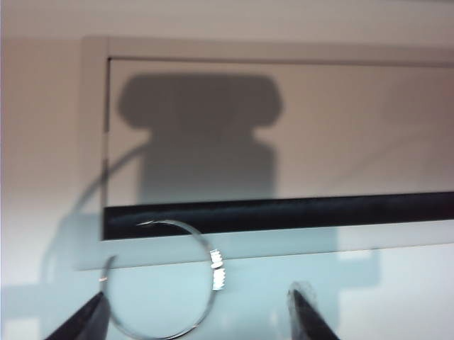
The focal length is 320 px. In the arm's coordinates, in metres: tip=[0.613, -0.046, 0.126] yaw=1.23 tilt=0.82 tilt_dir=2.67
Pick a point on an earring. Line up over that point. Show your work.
Earring: at (164, 280)
Spot straight below the gripper: (195, 276)
Gap right in the picture ≈ -0.015 m
Gap up in the picture ≈ -0.001 m
Picture right, in the arm's axes = (cos(yaw), sin(yaw)) = (cos(1.23), sin(1.23)) = (0.334, 0.942)
Picture up, in the arm's axes = (-sin(yaw), cos(yaw)) = (-0.942, 0.334)
Move = gap right × picture right + gap up × picture up = -0.015 × (0.334, 0.942) + (-0.001) × (-0.942, 0.334) = (-0.004, -0.014) m
Target = tip + move = (0.613, -0.046) + (-0.004, -0.014) = (0.609, -0.060) m
Distance to move = √((-0.004)² + (-0.014)²) = 0.015 m
Already lined up (within 0.02 m)? 0.015 < 0.02, so yes
